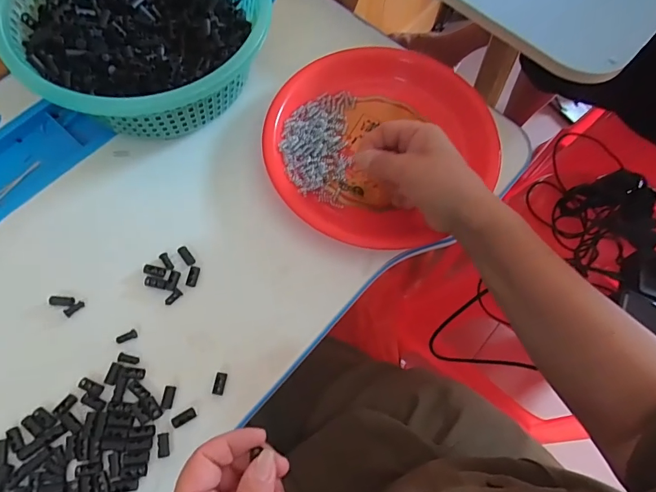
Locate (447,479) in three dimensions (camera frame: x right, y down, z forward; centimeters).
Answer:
(9.3, 18.2, 33.2)

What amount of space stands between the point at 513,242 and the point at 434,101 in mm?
205

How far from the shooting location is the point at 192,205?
1.374 ft

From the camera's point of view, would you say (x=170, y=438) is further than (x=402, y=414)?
No

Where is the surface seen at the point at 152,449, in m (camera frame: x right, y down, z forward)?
(-0.138, 0.160, 0.336)

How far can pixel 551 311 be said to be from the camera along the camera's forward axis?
326mm

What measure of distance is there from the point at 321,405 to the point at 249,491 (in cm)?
20.5

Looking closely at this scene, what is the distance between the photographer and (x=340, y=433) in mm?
428

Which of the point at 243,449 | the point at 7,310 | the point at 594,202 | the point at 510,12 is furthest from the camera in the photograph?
the point at 510,12

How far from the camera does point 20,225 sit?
1.319ft

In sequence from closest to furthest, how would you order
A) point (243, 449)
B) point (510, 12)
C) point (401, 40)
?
1. point (243, 449)
2. point (510, 12)
3. point (401, 40)

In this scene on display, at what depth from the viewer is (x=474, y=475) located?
13.50 inches

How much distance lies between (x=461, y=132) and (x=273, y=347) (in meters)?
0.294

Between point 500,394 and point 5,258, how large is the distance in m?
0.858

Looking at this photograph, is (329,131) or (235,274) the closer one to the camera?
(235,274)

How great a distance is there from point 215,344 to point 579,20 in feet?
2.397

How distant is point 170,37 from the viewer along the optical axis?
0.438 m

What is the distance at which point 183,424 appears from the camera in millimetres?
345

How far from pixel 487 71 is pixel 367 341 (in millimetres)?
520

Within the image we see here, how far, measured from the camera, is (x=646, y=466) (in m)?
0.269

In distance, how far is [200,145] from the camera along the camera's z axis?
0.451 meters

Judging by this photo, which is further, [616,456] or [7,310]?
[7,310]

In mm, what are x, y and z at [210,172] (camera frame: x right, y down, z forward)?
(-121, -76, 437)
